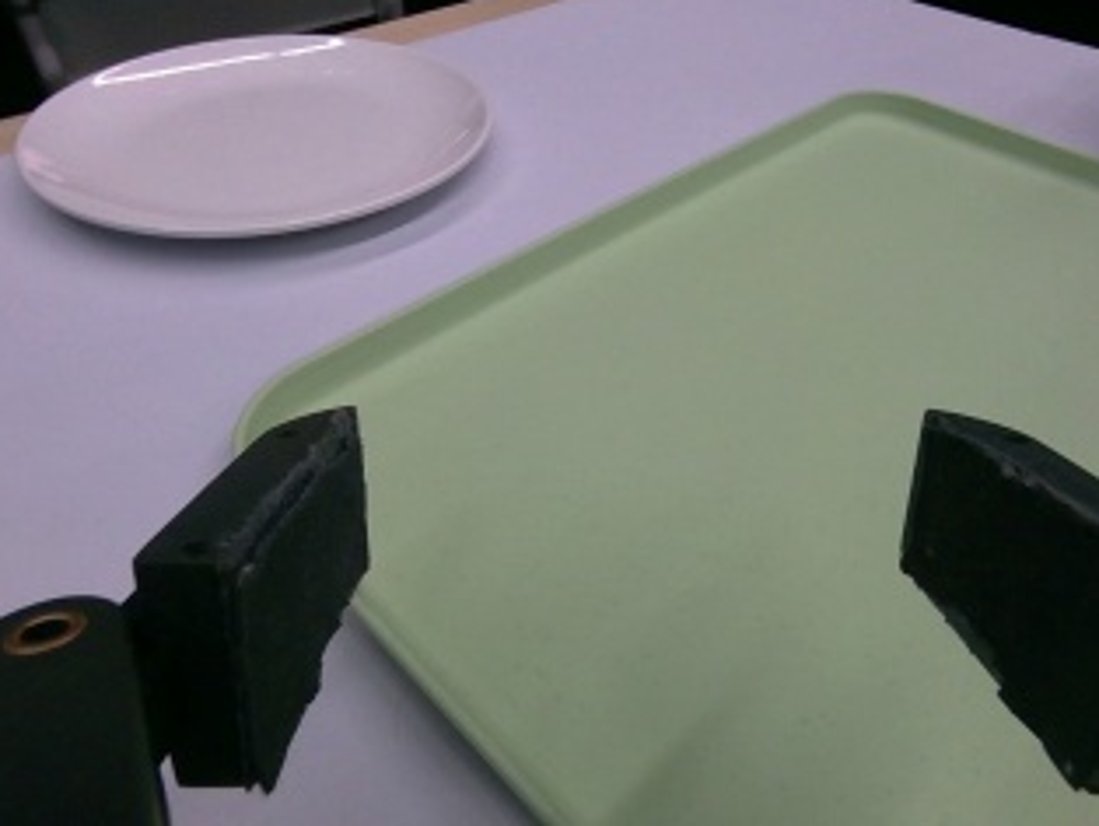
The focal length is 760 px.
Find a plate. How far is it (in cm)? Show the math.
Location: (253, 131)
Opposite edges: (19, 136), (488, 136)
Apparent size = 488 - 19 = 469 px
Actual size: about 20.2 cm
Depth = focal length * actual size / apparent size = 760 * 20.2 / 469 = 32.7 cm
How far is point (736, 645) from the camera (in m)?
0.180
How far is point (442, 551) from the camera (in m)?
0.194
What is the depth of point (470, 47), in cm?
46.0
